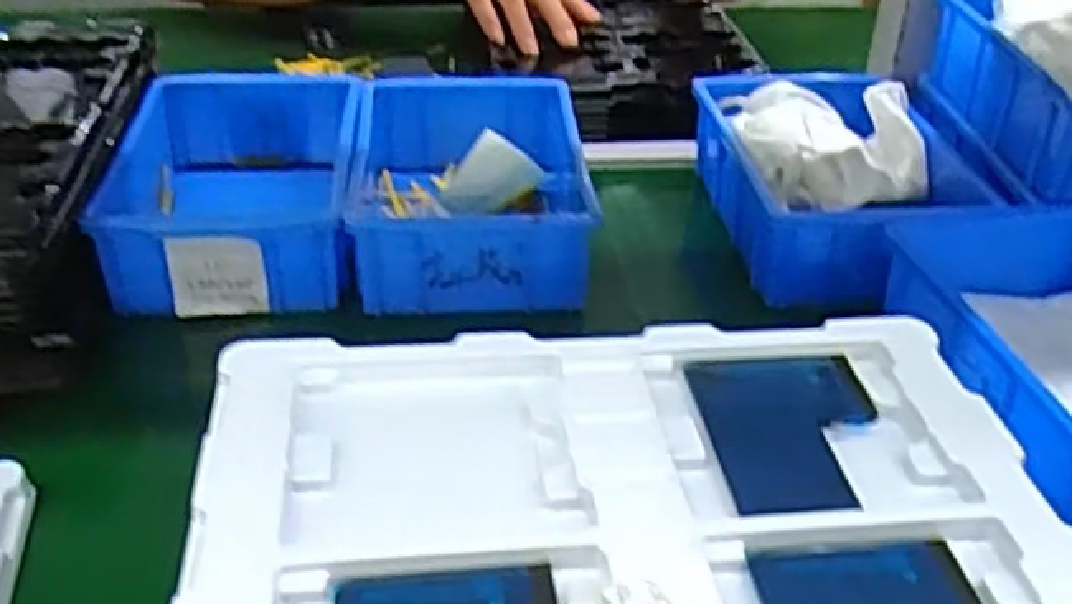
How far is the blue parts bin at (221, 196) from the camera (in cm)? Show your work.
Endpoints: (83, 210), (343, 210)
Physical span ≈ 15.9 cm
Span in pixels = 343 − 83 = 260 px
Focal length ≈ 1090 px
Distance = focal length × physical span / span in pixels = 1090 × 15.9 / 260 = 66.7 cm
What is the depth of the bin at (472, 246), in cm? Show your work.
Endpoints: (344, 214), (601, 214)
Physical span ≈ 15.7 cm
Span in pixels = 601 − 344 = 257 px
Distance = focal length × physical span / span in pixels = 1090 × 15.7 / 257 = 66.6 cm
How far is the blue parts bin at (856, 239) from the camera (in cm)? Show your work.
Endpoints: (709, 199), (1004, 199)
Physical span ≈ 18.5 cm
Span in pixels = 1004 − 709 = 295 px
Distance = focal length × physical span / span in pixels = 1090 × 18.5 / 295 = 68.4 cm
